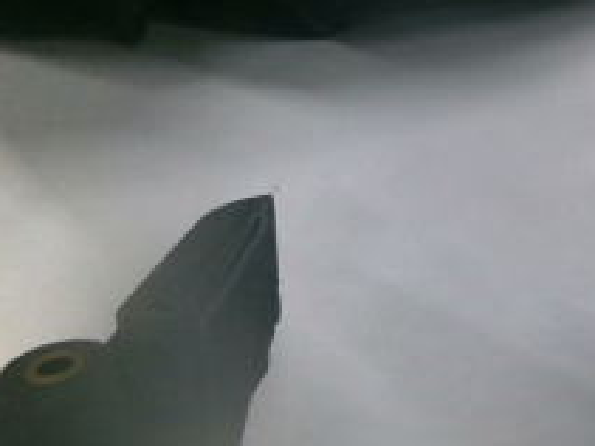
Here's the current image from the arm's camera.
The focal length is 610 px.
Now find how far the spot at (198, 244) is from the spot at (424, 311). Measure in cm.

6.6

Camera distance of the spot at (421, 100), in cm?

16.5

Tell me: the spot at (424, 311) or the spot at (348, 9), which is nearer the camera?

spot at (424, 311)

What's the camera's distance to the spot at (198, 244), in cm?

8.9

